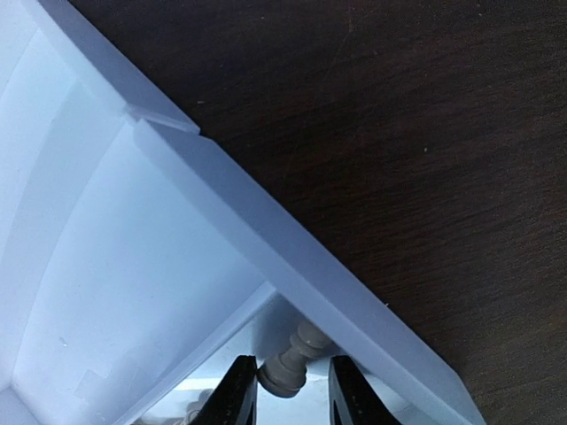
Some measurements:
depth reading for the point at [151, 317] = 10.6 cm
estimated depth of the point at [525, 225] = 8.6 cm
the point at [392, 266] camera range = 9.4 cm
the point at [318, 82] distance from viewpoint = 9.2 cm
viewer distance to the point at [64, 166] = 10.6 cm
